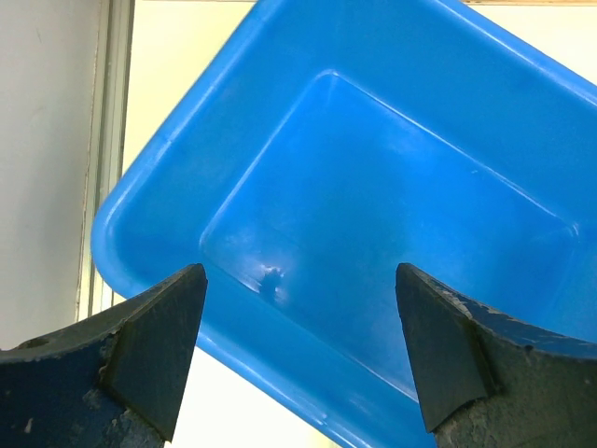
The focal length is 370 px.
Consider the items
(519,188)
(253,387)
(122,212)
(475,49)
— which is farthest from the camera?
(519,188)

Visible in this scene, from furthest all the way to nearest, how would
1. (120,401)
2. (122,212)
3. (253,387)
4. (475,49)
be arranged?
(253,387)
(475,49)
(122,212)
(120,401)

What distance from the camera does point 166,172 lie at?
0.817 feet

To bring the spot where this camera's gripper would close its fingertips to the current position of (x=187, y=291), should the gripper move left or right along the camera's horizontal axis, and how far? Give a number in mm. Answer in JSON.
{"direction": "left", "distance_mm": 38}

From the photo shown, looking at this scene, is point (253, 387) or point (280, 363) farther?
point (253, 387)

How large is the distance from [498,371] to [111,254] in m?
0.230

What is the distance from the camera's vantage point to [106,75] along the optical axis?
1.303 ft

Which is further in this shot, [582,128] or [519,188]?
[519,188]

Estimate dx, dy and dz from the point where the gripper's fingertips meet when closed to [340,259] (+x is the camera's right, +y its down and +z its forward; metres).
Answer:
(0.037, 0.016, 0.207)

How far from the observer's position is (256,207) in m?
0.360

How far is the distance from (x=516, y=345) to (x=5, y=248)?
14.25 inches

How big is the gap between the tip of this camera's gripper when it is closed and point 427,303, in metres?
0.056

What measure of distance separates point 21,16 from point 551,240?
537mm

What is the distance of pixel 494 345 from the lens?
7.3cm

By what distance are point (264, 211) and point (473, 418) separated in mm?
294

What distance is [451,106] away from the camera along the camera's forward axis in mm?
338

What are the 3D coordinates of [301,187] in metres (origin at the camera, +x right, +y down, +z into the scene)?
(-0.002, -0.036, 0.364)

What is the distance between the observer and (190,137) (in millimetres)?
250

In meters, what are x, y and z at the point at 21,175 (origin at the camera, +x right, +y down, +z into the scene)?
(-0.243, -0.042, 0.310)

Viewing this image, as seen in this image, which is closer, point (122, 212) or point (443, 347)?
point (443, 347)

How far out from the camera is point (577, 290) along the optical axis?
34.8 cm

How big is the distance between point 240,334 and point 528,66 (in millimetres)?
283

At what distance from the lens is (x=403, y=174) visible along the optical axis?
37.0 centimetres

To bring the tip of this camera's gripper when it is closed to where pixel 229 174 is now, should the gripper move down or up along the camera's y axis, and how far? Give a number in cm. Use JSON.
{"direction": "up", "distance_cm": 6.5}

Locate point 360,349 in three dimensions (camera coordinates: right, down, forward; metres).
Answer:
(0.054, 0.120, 0.346)

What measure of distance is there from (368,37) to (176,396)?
1.040ft

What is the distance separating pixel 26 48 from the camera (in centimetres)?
31.6
